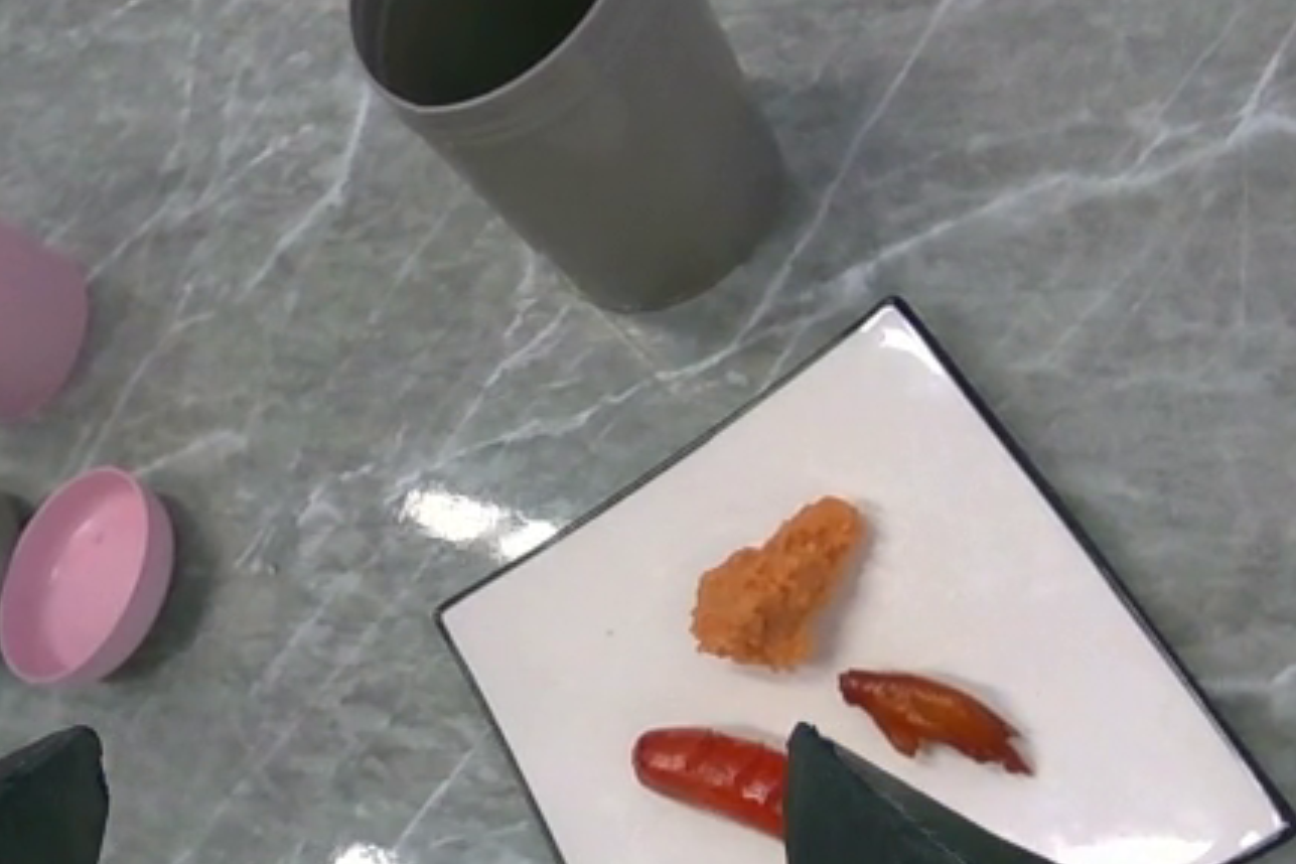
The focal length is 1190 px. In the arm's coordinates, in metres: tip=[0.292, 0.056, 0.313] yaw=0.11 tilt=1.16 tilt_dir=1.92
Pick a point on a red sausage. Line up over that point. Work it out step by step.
Red sausage: pixel (708, 768)
Spot straight below the gripper: (893, 837)
Gap right in the image ≈ -0.055 m
Gap up in the image ≈ 0.023 m
Image right, in the arm's axes = (cos(yaw), sin(yaw)) = (cos(0.11), sin(0.11)) = (0.994, 0.110)
Image up, in the arm's axes = (-sin(yaw), cos(yaw)) = (-0.110, 0.994)
Move = gap right × image right + gap up × image up = -0.055 × (0.994, 0.110) + 0.023 × (-0.110, 0.994) = (-0.057, 0.017) m
New position = tip + move = (0.292, 0.056) + (-0.057, 0.017) = (0.235, 0.073) m
Distance to move = √((-0.057)² + 0.017²) = 0.059 m
Lined up before the move (within 0.02 m)? 0.059 ≥ 0.02, so no
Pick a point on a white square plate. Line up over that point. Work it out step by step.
White square plate: pixel (983, 587)
Spot straight below the gripper: (893, 837)
Gap right in the image ≈ 0.037 m
Gap up in the image ≈ 0.081 m
Image right, in the arm's axes = (cos(yaw), sin(yaw)) = (cos(0.11), sin(0.11)) = (0.994, 0.110)
Image up, in the arm's axes = (-sin(yaw), cos(yaw)) = (-0.110, 0.994)
Move = gap right × image right + gap up × image up = 0.037 × (0.994, 0.110) + 0.081 × (-0.110, 0.994) = (0.028, 0.085) m
New position = tip + move = (0.292, 0.056) + (0.028, 0.085) = (0.320, 0.141) m
Distance to move = √(0.028² + 0.085²) = 0.089 m
Lined up before the move (within 0.02 m)? 0.089 ≥ 0.02, so no
